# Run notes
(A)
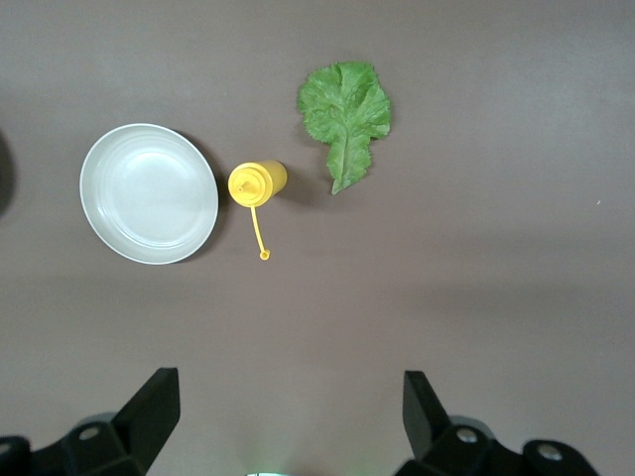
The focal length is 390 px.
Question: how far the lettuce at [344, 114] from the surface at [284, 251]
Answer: Approximately 20.9 centimetres.

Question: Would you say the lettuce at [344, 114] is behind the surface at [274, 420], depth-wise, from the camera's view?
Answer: No.

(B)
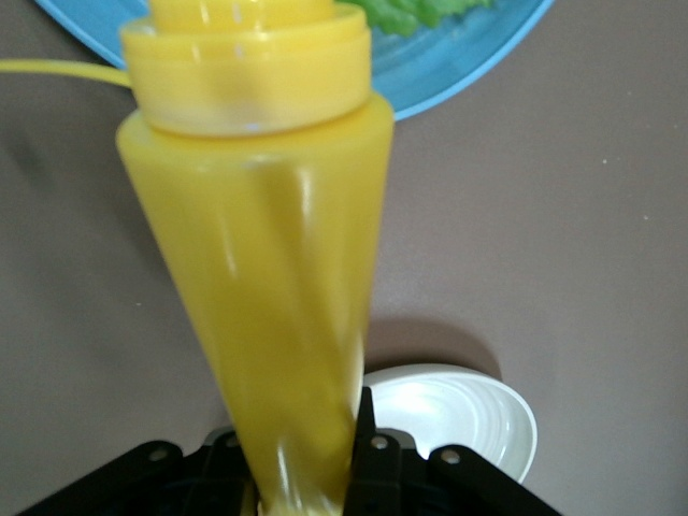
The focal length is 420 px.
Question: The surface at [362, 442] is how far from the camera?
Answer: I'd say 11.7 centimetres.

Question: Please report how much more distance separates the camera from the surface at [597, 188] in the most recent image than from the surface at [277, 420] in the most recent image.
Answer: About 12.8 centimetres.

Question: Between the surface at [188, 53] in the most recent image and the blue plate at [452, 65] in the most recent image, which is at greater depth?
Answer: It would be the blue plate at [452, 65] in the most recent image.

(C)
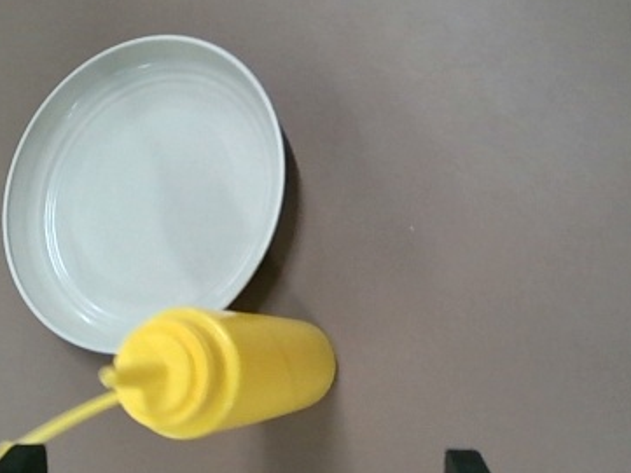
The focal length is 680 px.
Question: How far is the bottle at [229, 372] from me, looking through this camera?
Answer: Depth: 24.7 centimetres.

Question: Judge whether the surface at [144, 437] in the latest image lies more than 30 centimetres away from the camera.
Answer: Yes.

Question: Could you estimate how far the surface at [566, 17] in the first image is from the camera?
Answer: Maybe 46.8 centimetres.

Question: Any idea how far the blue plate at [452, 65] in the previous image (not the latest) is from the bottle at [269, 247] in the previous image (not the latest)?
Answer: I get 11.2 centimetres.

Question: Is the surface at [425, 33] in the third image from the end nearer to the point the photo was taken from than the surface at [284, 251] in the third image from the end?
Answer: Yes.

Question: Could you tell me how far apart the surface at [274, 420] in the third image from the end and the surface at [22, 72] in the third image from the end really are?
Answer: Straight line: 63.8 centimetres.

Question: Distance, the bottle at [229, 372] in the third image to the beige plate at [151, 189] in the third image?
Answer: About 20.1 centimetres apart.

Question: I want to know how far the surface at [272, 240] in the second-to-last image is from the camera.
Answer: Around 8.2 centimetres.

